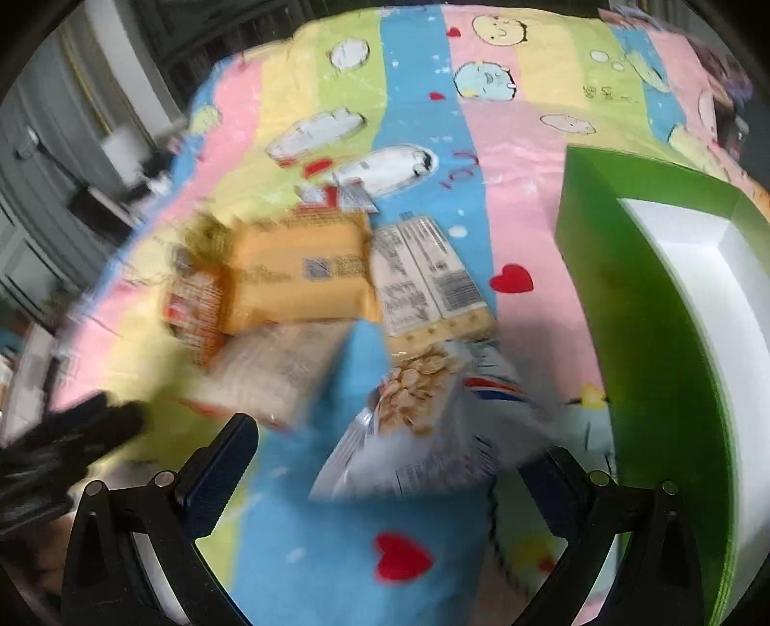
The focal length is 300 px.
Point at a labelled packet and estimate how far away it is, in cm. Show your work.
Location: (431, 301)
Opposite edges: (378, 297), (468, 273)
Size in the image = √((468 − 378)² + (297 − 273)²) = 93 px
Physical size ≈ 5.0 cm
Distance = focal length × physical size / size in the image = 300 × 5.0 / 93 = 16.1 cm
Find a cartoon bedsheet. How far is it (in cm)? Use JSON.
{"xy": [455, 111], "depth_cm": 33.3}
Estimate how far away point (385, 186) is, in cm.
25.0
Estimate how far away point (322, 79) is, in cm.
38.5
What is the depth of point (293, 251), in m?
0.157
